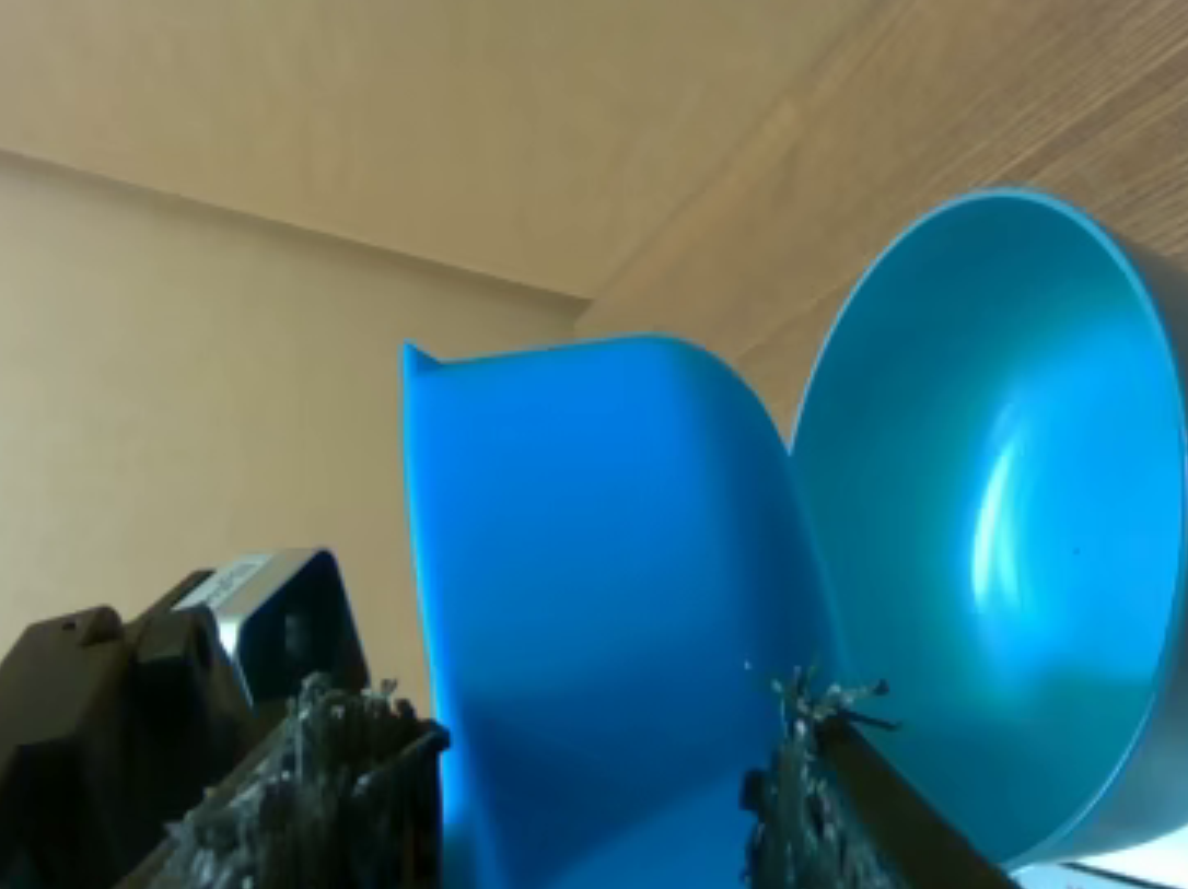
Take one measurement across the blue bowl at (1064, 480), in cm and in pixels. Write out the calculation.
Physical size ≈ 14.6 cm
Edge pixels: (999, 193), (1141, 837)
Apparent size = √((1141 - 999)² + (837 - 193)²) = 659 px
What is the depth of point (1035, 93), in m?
0.430
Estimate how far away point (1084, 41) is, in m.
0.404
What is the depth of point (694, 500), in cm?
11.4
